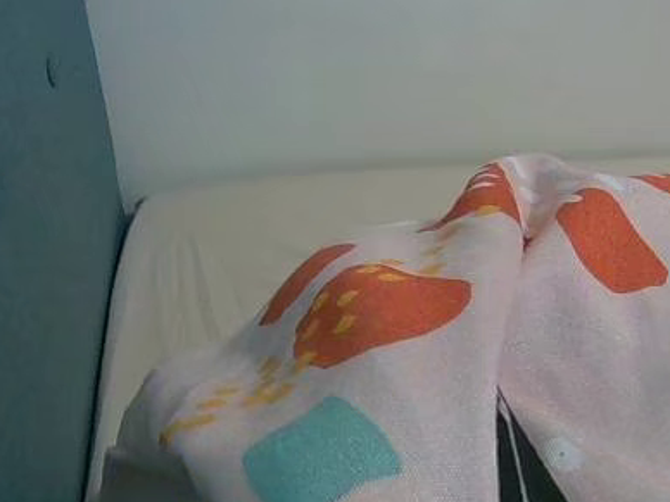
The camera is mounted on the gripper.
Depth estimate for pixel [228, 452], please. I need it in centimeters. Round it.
Somewhere near 8 cm.
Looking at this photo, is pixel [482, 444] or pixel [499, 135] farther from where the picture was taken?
I'd go with pixel [499, 135].
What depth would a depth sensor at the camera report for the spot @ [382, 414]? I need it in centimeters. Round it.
I'd say 8 cm.
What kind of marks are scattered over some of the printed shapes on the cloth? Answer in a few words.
Short yellow dashes
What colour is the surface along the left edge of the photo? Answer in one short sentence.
It is a dark blue-teal colour.
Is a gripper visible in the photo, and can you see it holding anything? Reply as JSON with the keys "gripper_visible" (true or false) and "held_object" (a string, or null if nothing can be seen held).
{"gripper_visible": false, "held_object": null}
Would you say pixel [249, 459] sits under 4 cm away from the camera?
no
